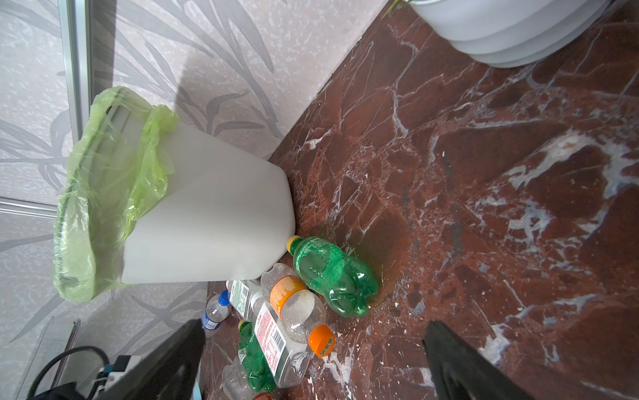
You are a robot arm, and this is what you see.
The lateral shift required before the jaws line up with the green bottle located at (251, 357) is 100 mm to the left.
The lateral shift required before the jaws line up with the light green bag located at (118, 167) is 216 mm to the left.
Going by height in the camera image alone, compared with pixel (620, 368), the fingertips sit higher.
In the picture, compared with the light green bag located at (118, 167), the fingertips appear lower.
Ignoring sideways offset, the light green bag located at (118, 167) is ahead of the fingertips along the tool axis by 186 mm.
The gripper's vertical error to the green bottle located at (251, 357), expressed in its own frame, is 312 mm down.
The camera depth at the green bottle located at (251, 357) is 389 mm.
